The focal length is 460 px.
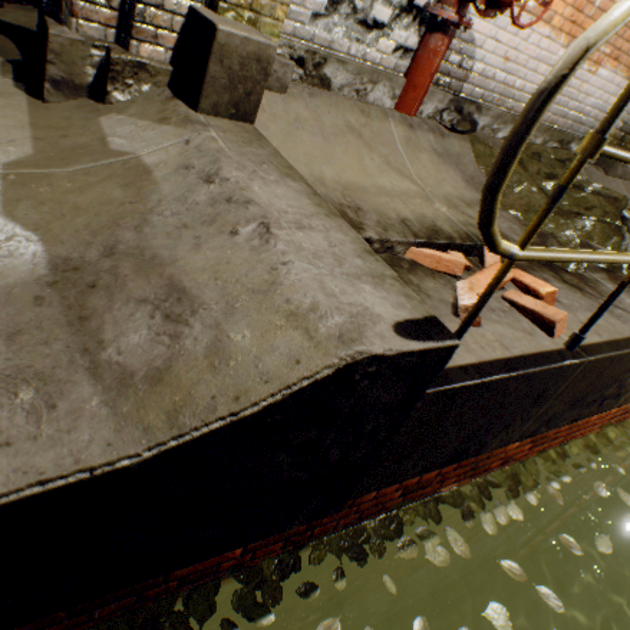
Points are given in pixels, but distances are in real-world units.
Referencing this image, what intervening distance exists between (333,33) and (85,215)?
2.22m

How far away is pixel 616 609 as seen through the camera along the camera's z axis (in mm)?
7580

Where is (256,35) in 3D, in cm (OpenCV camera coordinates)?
(-31, -148, 224)

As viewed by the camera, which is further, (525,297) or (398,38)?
(398,38)

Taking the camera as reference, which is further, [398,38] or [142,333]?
[398,38]

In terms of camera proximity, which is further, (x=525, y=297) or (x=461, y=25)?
(x=461, y=25)

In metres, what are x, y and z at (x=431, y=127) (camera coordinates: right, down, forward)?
(0.94, -1.54, 3.62)

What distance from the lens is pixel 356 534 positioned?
2.58m

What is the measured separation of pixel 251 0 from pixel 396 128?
141cm

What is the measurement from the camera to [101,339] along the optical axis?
1.31m

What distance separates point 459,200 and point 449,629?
529 centimetres

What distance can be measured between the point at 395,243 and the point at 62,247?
62.6 inches

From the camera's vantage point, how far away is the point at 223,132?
7.25 feet

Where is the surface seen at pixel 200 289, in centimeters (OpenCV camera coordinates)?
(-37, -9, 146)

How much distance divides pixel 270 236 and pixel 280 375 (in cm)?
56

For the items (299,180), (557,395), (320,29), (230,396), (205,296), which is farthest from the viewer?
(320,29)

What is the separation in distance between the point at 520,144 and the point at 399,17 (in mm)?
2623

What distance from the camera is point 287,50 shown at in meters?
2.78

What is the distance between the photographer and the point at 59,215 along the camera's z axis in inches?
66.1

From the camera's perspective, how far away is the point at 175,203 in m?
1.76

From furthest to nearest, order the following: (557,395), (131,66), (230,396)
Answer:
(557,395) → (131,66) → (230,396)

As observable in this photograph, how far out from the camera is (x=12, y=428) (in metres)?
1.07

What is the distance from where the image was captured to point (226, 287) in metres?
1.45
